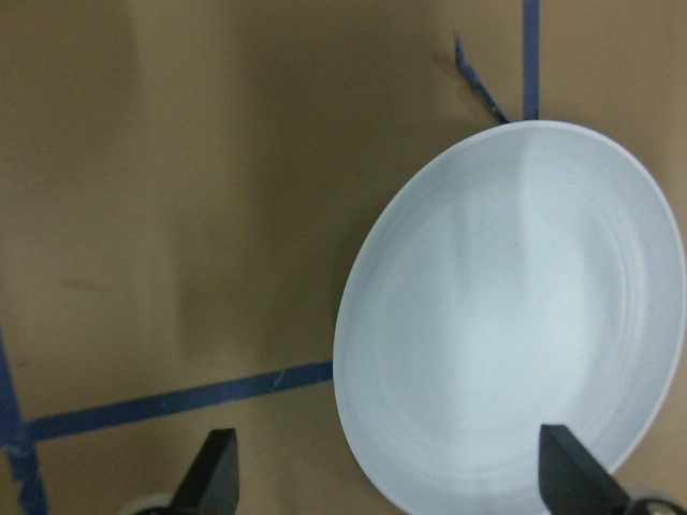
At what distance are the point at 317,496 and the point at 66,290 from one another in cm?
15.0

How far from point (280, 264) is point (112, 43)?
4.24 inches

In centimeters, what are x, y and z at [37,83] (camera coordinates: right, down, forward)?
(-11.3, -6.4, 18.0)

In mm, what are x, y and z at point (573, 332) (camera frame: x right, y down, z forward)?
(129, 41, 283)

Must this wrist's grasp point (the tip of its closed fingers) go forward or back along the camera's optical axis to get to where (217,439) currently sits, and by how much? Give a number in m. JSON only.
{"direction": "back", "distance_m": 0.026}

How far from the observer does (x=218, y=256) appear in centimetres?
21.1

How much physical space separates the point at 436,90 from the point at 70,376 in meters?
0.20

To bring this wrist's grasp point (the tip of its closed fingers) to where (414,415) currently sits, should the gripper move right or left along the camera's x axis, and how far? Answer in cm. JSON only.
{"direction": "right", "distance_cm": 2.3}

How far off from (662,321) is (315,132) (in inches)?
8.46

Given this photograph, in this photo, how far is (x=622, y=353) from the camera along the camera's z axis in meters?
0.28

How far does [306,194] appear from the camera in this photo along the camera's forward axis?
220 millimetres

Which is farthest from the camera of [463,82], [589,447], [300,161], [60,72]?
[589,447]

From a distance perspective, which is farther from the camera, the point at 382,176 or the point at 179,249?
the point at 382,176

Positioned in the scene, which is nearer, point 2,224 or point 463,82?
point 2,224

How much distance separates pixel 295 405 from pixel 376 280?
7.0cm

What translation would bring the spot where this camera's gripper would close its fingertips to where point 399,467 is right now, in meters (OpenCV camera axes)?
(0.013, 0.042, 0.077)

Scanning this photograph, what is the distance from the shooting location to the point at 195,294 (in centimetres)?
21.0

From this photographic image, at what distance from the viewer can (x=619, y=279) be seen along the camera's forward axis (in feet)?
0.91

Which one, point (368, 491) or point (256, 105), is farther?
point (368, 491)

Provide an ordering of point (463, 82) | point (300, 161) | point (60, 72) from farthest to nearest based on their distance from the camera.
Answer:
point (463, 82) → point (300, 161) → point (60, 72)

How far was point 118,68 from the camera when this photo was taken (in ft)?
0.62

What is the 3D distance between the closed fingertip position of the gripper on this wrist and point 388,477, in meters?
0.08

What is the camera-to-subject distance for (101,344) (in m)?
0.20

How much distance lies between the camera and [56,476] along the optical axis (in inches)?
7.89

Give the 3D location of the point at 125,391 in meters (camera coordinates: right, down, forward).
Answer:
(-0.092, 0.055, 0.206)

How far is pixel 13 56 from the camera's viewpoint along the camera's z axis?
177mm

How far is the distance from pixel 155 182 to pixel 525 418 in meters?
0.23
